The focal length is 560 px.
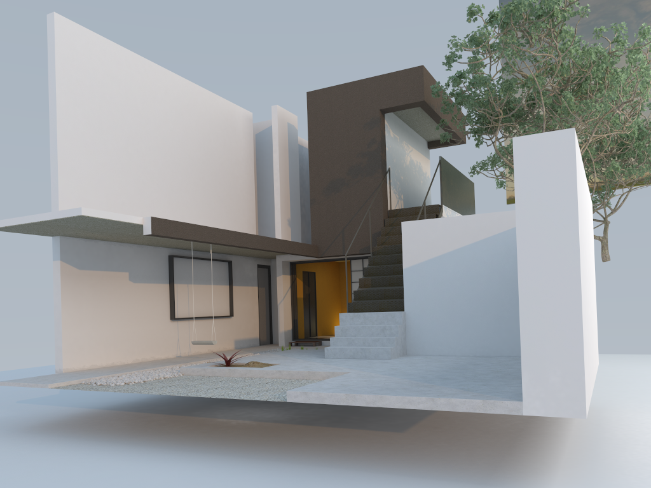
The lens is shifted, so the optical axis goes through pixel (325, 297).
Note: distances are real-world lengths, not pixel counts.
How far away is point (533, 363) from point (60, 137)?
8049 mm

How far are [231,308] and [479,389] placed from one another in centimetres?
823

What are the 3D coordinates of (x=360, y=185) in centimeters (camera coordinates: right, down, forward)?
(76, -240, 1213)

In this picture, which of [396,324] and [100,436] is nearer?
[100,436]

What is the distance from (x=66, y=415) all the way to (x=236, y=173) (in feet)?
22.2

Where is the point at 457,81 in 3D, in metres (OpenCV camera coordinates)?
(2.43, -3.98, 10.36)

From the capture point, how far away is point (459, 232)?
9.02 meters

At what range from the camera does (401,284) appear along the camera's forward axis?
10186 mm

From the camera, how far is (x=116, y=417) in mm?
8722

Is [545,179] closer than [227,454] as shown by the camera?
Yes

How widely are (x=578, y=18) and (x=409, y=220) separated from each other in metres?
15.0

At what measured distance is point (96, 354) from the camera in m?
9.52

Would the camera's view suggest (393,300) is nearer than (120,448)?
No

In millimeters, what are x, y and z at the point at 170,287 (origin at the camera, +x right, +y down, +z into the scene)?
(-3065, -188, 11114)

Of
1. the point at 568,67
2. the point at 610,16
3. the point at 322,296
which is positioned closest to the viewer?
the point at 568,67

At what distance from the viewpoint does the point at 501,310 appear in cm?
872

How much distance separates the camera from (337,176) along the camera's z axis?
1239 cm

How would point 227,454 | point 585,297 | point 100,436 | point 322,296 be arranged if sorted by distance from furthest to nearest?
point 322,296 > point 100,436 > point 227,454 > point 585,297

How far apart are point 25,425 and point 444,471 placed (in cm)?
631

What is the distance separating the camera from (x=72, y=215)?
287 inches

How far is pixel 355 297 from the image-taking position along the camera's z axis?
1031 cm

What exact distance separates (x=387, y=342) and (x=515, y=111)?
525 cm

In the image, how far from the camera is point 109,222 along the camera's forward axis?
7.77 metres
